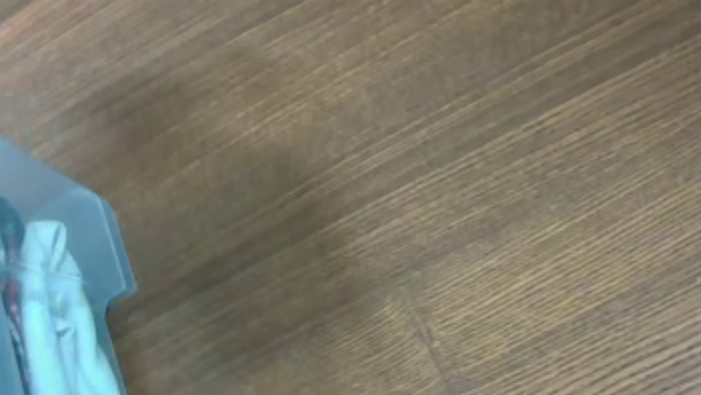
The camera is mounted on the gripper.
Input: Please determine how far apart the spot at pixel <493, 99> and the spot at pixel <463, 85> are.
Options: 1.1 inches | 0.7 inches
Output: 0.7 inches
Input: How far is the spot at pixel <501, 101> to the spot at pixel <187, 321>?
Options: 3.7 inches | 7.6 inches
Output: 7.6 inches
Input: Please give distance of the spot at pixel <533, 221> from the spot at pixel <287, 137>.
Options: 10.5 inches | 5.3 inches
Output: 5.3 inches
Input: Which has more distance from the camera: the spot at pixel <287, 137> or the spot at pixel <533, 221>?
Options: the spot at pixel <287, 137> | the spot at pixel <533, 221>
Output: the spot at pixel <287, 137>
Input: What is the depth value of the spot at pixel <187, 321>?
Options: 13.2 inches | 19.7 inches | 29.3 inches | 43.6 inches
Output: 13.2 inches
